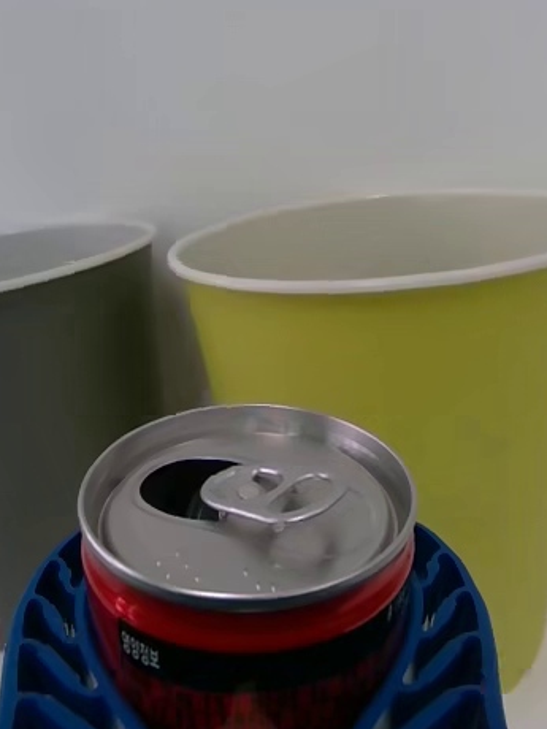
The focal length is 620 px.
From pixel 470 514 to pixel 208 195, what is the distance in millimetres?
258

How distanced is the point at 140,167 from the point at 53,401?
18.0cm

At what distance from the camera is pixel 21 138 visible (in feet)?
1.391

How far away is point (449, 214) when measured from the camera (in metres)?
0.372

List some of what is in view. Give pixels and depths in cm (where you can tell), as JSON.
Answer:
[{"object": "light green bin", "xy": [411, 376], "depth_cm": 23.5}, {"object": "red can", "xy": [248, 569]}]

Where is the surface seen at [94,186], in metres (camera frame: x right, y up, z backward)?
(-0.126, 0.126, -0.426)

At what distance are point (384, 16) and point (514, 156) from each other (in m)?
0.111

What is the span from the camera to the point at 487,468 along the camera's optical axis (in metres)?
0.261

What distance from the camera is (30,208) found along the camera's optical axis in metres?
0.444

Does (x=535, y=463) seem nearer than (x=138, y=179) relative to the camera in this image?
Yes

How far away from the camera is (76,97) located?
15.82 inches

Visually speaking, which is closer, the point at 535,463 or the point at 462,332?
the point at 462,332

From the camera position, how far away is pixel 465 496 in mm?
266

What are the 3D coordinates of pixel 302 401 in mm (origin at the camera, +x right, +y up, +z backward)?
(11, -15, -253)

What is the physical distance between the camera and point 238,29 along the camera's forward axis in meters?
0.362

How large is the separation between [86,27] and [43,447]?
0.268 metres

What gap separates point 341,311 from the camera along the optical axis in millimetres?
224

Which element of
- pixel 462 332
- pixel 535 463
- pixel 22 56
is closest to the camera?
pixel 462 332
